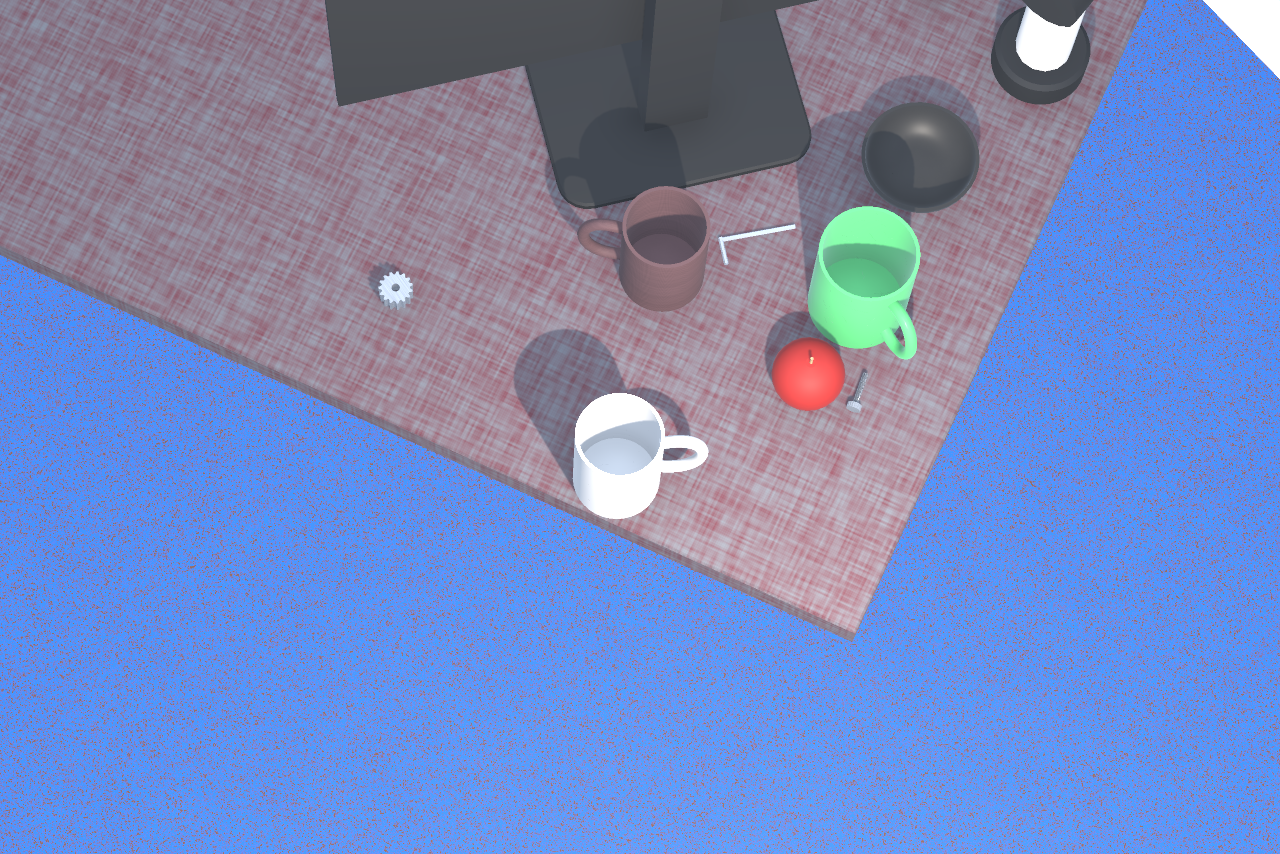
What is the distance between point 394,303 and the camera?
2840mm

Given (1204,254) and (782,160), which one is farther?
(1204,254)

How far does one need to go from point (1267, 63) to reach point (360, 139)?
0.763 m

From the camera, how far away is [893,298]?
275.4 cm

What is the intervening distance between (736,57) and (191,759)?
102.0 centimetres

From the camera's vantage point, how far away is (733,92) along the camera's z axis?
2911 mm

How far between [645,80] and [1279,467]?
1106 mm

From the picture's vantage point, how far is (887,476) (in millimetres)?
2815

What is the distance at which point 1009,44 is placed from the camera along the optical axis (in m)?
2.906

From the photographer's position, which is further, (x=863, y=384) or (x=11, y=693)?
(x=11, y=693)

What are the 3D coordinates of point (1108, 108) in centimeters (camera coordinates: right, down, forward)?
(51.3, -34.8, 376.2)

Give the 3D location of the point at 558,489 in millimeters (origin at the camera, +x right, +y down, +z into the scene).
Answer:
(-66, 51, 2802)

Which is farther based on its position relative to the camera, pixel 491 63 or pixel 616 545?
pixel 616 545

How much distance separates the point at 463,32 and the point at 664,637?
3.363 feet

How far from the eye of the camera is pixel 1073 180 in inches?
146.95

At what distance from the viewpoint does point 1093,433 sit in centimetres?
363.9

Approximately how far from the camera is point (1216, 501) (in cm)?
362.0
